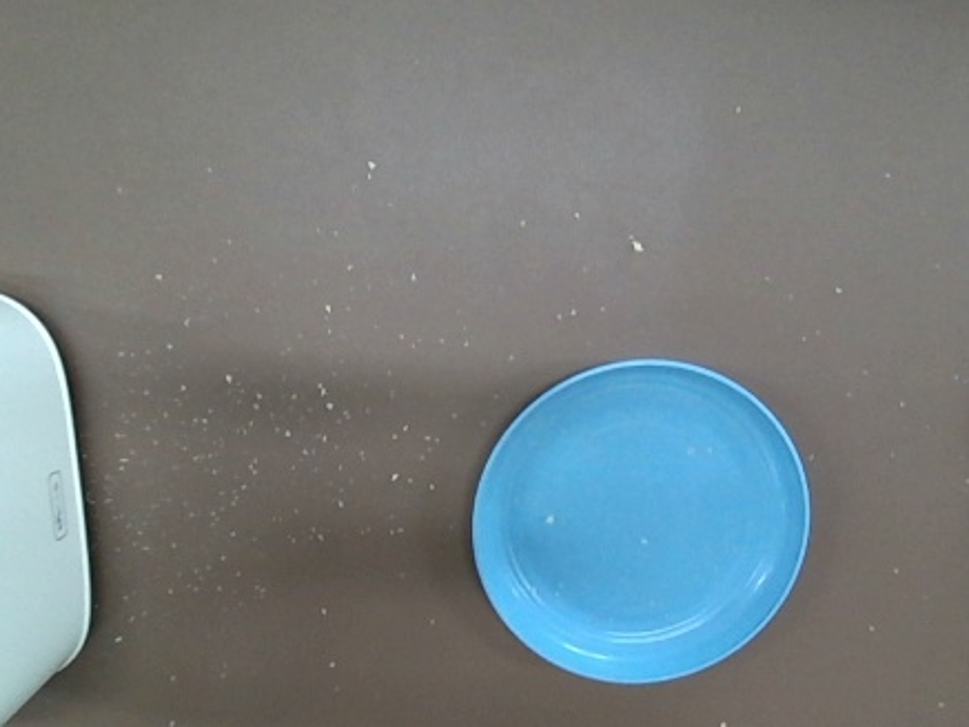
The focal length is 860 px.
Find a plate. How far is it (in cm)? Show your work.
Location: (641, 497)
Endpoints: (473, 520), (808, 520)
Apparent size = 808 - 473 = 335 px
True size ≈ 19.7 cm
Depth = focal length × true size / apparent size = 860 × 19.7 / 335 = 50.6 cm
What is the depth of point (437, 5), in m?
0.46
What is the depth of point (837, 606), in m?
0.55
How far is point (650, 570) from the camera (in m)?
0.53
